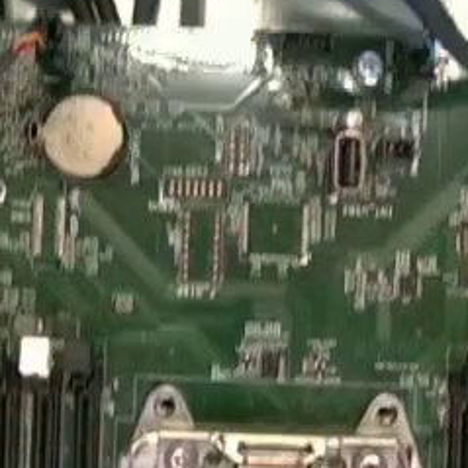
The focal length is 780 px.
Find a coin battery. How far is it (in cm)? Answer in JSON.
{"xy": [85, 136], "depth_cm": 19.0}
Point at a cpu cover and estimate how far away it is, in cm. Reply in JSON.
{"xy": [257, 459], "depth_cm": 19.1}
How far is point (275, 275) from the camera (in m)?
0.197
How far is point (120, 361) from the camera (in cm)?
19.6
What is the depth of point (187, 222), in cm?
19.7
